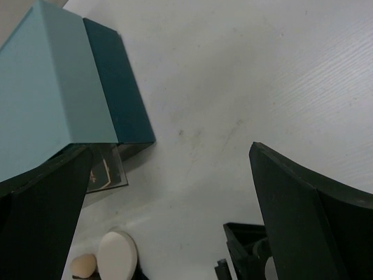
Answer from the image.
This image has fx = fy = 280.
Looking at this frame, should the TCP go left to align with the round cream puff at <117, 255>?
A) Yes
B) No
A
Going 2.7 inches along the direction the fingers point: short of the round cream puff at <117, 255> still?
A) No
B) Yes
A
